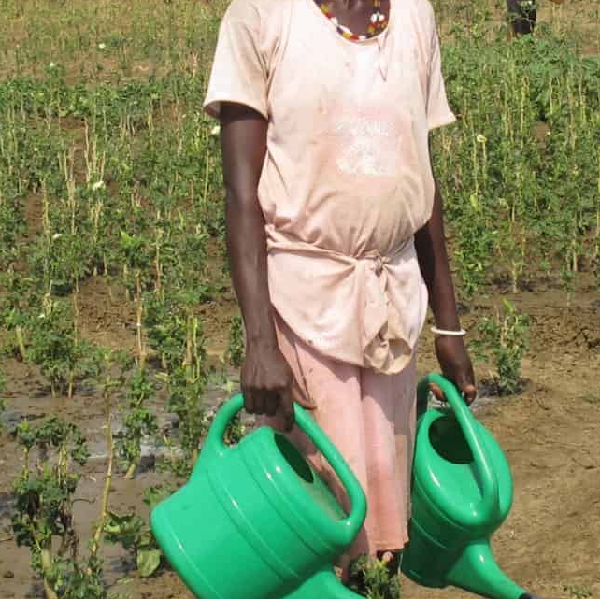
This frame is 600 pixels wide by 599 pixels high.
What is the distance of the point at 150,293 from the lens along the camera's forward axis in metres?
6.40

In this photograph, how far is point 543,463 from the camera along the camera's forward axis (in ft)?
17.1

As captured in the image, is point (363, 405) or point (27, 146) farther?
point (27, 146)

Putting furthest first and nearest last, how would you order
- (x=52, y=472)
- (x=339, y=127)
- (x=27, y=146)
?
(x=27, y=146) > (x=52, y=472) > (x=339, y=127)

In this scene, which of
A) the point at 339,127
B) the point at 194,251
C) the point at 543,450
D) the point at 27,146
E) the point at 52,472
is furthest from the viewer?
the point at 27,146

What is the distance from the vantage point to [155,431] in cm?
492

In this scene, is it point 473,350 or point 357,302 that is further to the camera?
point 473,350

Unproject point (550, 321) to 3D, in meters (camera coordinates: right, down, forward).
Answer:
(1.07, 0.10, 6.69)

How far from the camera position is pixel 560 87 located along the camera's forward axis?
10.3m

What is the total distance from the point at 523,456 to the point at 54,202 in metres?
4.06

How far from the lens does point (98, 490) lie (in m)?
5.13

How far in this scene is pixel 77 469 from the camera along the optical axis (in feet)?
17.5

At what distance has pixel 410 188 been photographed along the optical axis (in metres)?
2.80

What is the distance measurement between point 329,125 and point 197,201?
18.9ft

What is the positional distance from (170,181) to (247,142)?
592 cm

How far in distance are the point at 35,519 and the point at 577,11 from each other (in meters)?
11.5

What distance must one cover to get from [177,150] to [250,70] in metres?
6.69

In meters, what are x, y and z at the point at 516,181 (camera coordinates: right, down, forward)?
(1.11, -0.60, 7.97)

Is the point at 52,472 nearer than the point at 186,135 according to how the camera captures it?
Yes

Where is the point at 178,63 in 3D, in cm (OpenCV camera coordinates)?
(-97, -189, 1245)

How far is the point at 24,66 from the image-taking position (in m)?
13.2

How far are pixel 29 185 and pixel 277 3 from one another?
6666 millimetres

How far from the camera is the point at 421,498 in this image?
297cm
